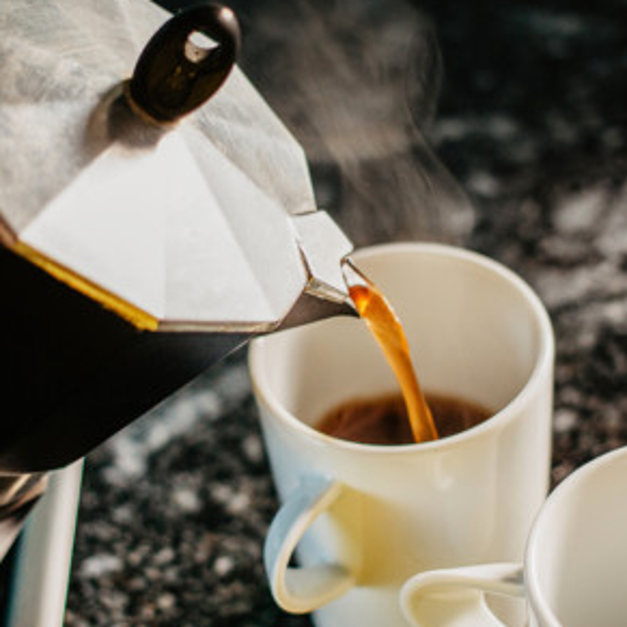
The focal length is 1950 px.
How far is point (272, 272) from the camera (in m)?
0.459
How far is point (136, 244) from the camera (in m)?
0.436
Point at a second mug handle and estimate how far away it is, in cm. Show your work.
Pixel: (287, 539)
Endpoints: (300, 612), (307, 475)
Apparent size = √((307 - 300)² + (612 - 475)²) = 137 px
Actual size ≈ 3.6 cm
Depth = focal length × actual size / apparent size = 1950 × 3.6 / 137 = 51.2 cm
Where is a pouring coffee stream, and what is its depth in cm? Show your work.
Pixel: (391, 347)
Endpoints: (347, 259), (434, 440)
Apparent size = √((434 - 347)² + (440 - 259)²) = 201 px
Actual size ≈ 5.4 cm
Depth = focal length × actual size / apparent size = 1950 × 5.4 / 201 = 52.4 cm
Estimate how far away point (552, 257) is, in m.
0.678
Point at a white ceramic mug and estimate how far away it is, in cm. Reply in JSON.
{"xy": [408, 481], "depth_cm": 50.7}
